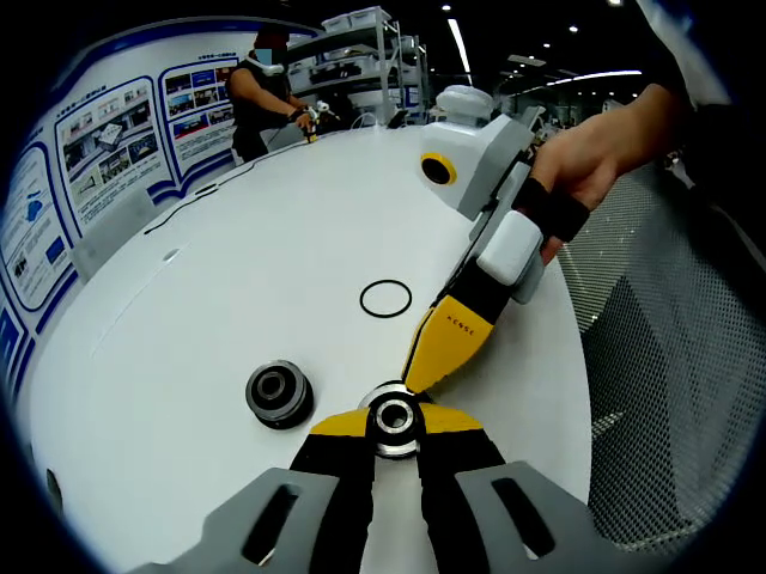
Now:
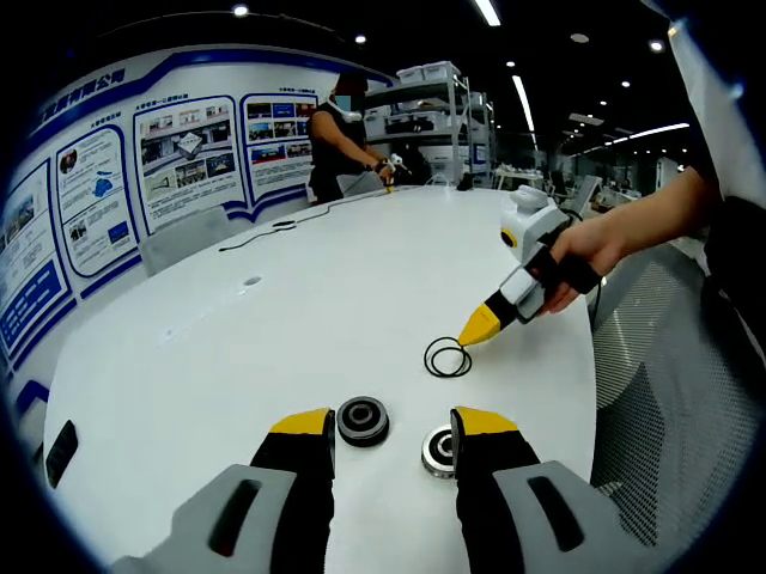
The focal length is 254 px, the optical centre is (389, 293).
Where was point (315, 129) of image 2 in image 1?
[234, 88]
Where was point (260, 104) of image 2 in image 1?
[179, 77]
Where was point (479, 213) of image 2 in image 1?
[411, 145]
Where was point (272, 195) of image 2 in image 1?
[198, 166]
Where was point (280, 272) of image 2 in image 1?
[197, 237]
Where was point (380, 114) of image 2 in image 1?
[304, 66]
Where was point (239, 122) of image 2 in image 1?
[159, 100]
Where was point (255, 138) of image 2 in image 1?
[176, 112]
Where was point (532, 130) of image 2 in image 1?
[467, 72]
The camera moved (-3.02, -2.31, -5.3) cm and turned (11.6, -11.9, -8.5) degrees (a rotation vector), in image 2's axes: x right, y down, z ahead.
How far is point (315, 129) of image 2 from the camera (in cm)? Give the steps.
In image 1: (234, 88)
Lens distortion: too large to triangulate
Estimated depth ~ 116.2 cm
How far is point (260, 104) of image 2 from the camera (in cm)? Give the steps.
In image 1: (179, 77)
Lens distortion: too large to triangulate
Estimated depth ~ 163.2 cm
